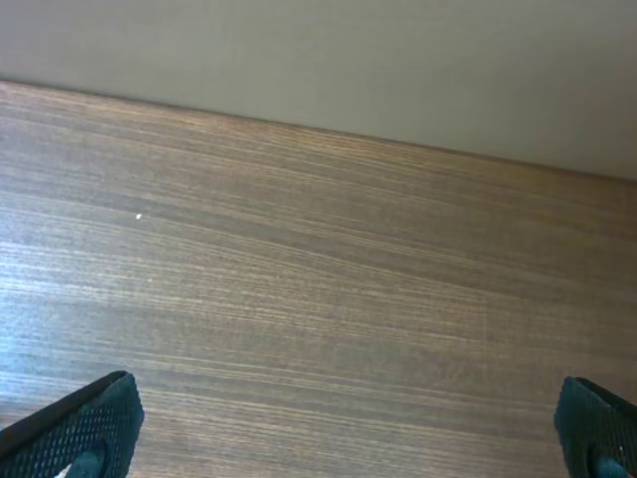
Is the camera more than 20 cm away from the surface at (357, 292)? Yes.
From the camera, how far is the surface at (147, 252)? I'd estimate 34.8 cm.
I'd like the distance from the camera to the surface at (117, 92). I'd estimate 38.2 cm.
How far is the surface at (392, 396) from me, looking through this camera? Close to 33.4 cm.
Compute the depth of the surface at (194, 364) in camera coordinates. About 32.7 cm from the camera.
